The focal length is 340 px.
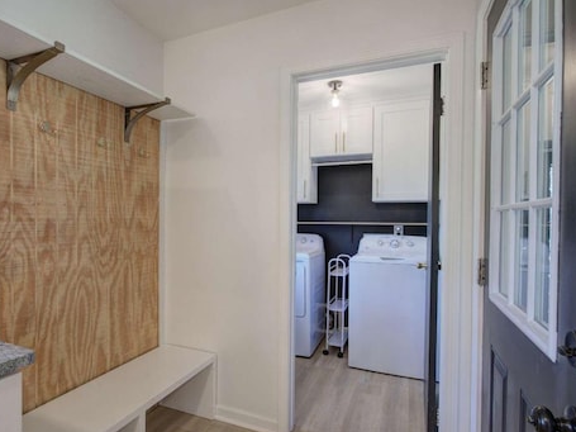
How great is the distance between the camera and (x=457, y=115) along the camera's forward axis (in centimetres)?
166

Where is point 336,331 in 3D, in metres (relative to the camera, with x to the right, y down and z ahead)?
(0.45, 1.14, 3.43)

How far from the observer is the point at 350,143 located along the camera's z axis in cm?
331

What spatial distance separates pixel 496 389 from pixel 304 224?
2659mm

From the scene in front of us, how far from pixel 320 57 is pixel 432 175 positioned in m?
0.84

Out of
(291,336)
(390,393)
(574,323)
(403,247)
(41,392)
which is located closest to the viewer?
(574,323)

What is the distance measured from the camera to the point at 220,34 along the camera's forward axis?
2066 mm

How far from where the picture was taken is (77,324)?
5.10ft

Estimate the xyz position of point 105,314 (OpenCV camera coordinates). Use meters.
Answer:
(-0.97, 0.53, 1.71)

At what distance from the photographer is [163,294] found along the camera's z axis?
2145 mm

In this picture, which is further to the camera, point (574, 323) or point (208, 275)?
point (208, 275)

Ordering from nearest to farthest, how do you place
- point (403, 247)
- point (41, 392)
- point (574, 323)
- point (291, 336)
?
point (574, 323) < point (41, 392) < point (291, 336) < point (403, 247)

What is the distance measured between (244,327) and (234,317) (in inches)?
3.3

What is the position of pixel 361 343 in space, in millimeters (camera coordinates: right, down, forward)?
(582, 1047, 2869)

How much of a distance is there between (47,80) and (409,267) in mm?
2612

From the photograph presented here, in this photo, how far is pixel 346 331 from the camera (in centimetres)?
341

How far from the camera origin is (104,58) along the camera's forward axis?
68.4 inches

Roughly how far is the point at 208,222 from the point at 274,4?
1257mm

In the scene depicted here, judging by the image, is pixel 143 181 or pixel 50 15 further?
pixel 143 181

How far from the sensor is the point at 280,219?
75.2 inches

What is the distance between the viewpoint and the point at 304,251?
3287 millimetres

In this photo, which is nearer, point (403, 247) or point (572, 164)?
point (572, 164)

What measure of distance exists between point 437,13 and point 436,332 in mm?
1505
